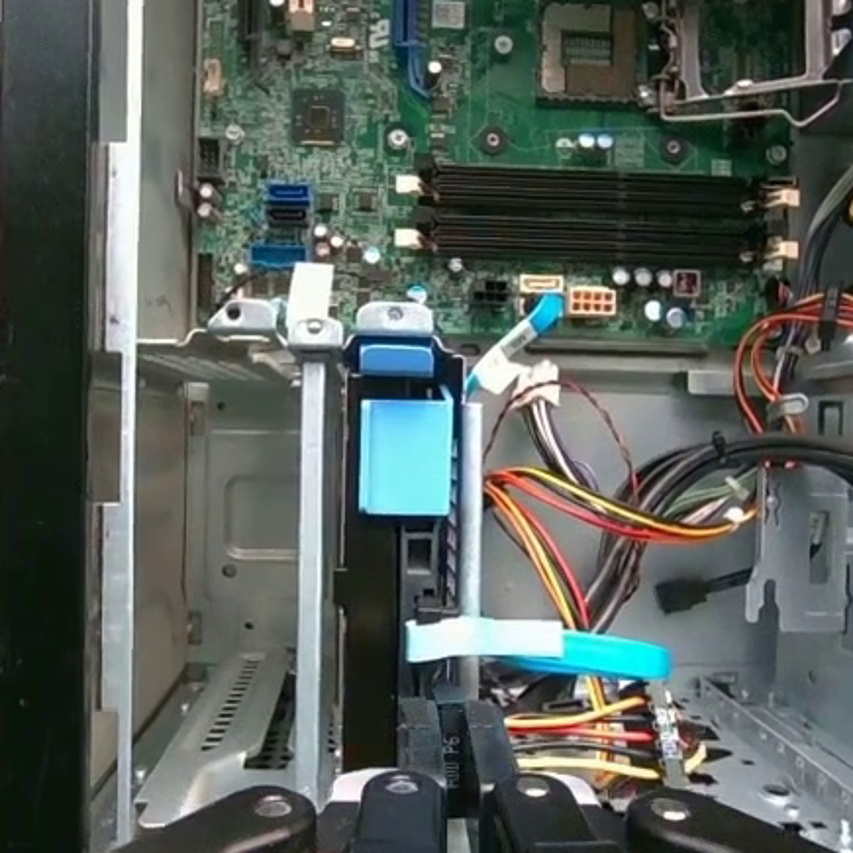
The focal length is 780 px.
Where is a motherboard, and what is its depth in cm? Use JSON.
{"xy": [436, 126], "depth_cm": 31.7}
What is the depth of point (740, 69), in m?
0.319
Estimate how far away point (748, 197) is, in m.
0.315
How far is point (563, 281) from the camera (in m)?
0.318
